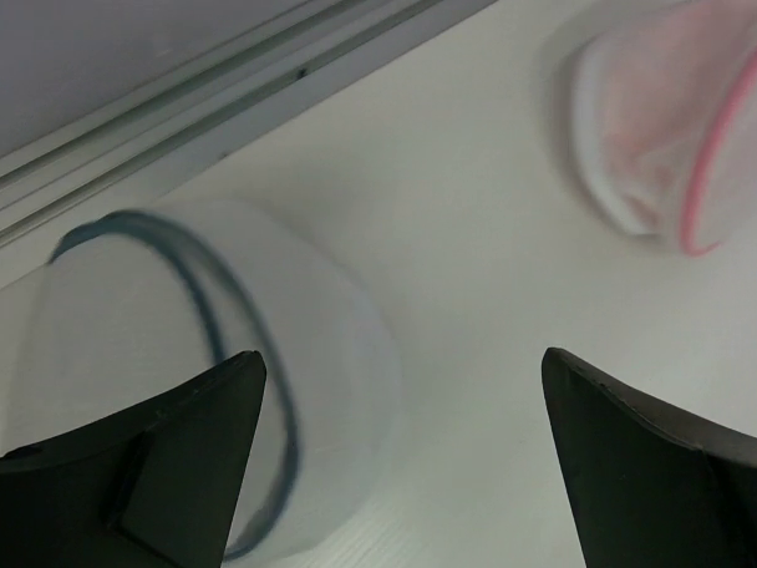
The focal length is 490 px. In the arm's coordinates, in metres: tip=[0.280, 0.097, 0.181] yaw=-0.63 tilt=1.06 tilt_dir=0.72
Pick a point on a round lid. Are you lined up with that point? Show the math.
Round lid: at (742, 156)
Where the gripper would land if lowered vertically: (309, 366)
Offset right in the picture ≈ 0.233 m
Offset up in the picture ≈ 0.124 m
Picture right, in the arm's axes = (cos(yaw), sin(yaw)) = (cos(-0.63), sin(-0.63)) = (0.808, -0.589)
Picture up, in the arm's axes = (-sin(yaw), cos(yaw)) = (0.589, 0.808)
Move = offset right * picture right + offset up * picture up = 0.233 * (0.808, -0.589) + 0.124 * (0.589, 0.808) = (0.261, -0.037) m
New position = tip + move = (0.280, 0.097) + (0.261, -0.037) = (0.541, 0.060) m
Length of the move = sqrt(0.261^2 + (-0.037)^2) = 0.264 m
Lined up (within 0.02 m)? 0.264 >= 0.02, so no
